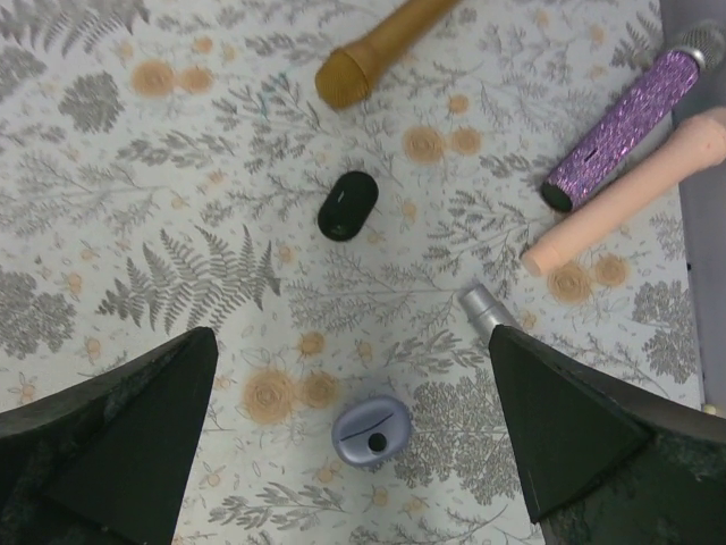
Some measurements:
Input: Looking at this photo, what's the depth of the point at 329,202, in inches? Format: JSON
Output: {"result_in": 16.6}
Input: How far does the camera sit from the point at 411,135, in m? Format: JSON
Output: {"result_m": 0.462}
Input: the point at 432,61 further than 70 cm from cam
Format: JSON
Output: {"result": false}
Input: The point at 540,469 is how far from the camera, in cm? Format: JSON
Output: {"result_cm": 11.1}
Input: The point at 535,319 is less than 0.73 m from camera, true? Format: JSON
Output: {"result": true}
